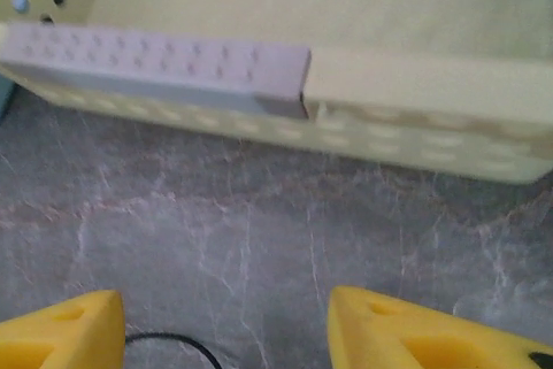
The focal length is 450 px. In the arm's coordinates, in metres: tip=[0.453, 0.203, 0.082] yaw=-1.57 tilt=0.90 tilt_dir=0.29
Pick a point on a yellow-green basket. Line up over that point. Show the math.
Yellow-green basket: at (424, 85)
Going straight down, the gripper lands at: (285, 315)
Error right in the picture ≈ 0.043 m
Error up in the picture ≈ 0.034 m
Picture right, in the arm's axes = (cos(yaw), sin(yaw)) = (cos(-1.57), sin(-1.57)) = (0.001, -1.000)
Picture up, in the arm's axes = (-sin(yaw), cos(yaw)) = (1.000, 0.001)
Move = error right × picture right + error up × picture up = 0.043 × (0.001, -1.000) + 0.034 × (1.000, 0.001) = (0.034, -0.043) m
Target = tip + move = (0.453, 0.203) + (0.034, -0.043) = (0.487, 0.160) m
Length of the move = √(0.034² + (-0.043)²) = 0.055 m
Lined up before moving (within 0.02 m)? 0.055 ≥ 0.02, so no
